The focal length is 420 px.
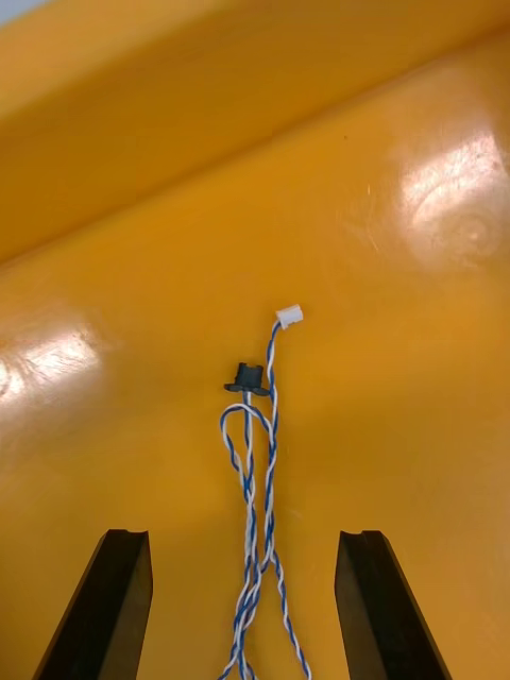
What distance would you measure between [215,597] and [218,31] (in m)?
0.18

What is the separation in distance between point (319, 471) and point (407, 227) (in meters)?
0.09

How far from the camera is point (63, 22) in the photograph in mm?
78

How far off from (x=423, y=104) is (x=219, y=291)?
0.09m

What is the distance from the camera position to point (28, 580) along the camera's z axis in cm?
16.6

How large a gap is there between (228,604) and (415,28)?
19.9cm

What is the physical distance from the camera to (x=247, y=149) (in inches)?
5.53

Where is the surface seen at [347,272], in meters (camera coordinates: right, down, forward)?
(0.035, -0.023, 0.143)

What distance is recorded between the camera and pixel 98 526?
0.527 ft

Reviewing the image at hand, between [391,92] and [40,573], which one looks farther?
[40,573]

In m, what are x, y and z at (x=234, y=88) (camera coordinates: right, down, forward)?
(-0.003, -0.064, 0.106)

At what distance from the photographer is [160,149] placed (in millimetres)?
119

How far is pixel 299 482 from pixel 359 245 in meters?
0.09

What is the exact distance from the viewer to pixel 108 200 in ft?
0.45

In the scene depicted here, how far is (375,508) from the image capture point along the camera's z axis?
0.15 m

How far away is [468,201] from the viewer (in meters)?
0.14

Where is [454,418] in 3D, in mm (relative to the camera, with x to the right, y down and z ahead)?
(73, 28, 146)

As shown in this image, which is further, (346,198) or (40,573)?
(40,573)

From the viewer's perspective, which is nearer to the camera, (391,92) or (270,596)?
(391,92)

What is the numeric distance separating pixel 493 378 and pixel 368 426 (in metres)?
0.05

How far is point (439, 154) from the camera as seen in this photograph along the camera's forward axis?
0.14 m
